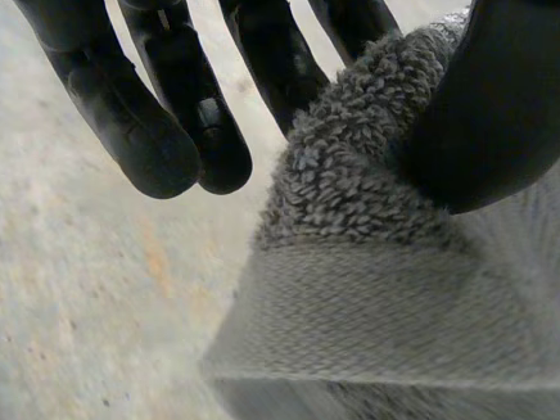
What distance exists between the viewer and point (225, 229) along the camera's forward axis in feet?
1.93

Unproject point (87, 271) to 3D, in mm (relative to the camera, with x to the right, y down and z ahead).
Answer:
(-218, 70, 586)

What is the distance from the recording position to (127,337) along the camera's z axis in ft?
1.85

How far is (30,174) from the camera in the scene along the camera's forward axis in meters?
0.62

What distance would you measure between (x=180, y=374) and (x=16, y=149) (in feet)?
1.12

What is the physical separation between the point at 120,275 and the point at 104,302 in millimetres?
33

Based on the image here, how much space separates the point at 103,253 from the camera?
23.24 inches

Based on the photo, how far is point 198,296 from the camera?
0.57 metres

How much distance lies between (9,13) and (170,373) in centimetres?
51.9

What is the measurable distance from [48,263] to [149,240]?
11.8 cm

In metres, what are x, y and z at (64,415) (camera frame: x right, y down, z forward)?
(-0.226, 0.217, 0.545)

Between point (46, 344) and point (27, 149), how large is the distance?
0.24m

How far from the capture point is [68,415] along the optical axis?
0.55 m

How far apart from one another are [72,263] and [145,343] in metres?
0.13

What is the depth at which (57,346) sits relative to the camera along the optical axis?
566 mm

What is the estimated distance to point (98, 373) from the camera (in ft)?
1.82

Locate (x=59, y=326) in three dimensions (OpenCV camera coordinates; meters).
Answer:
(-0.243, 0.129, 0.571)

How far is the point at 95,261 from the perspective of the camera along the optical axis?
0.59m
